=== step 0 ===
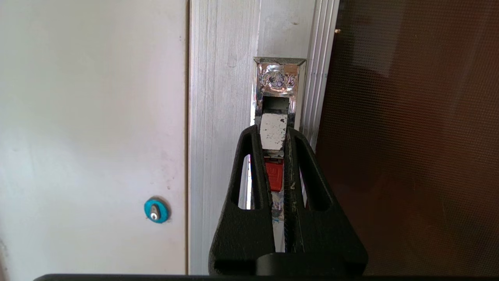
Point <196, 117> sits 16 inches from the camera.
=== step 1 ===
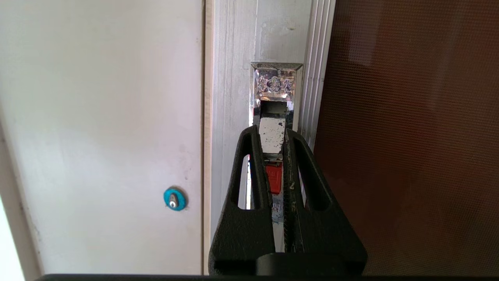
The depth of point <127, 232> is 22 inches.
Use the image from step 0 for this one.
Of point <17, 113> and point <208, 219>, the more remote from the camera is point <17, 113>.
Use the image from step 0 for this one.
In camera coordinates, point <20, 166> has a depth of 22 inches.
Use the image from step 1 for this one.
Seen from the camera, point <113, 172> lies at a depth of 21 inches.
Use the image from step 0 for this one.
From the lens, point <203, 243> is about 18 inches away.
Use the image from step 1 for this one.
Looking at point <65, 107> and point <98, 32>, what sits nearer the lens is point <98, 32>.
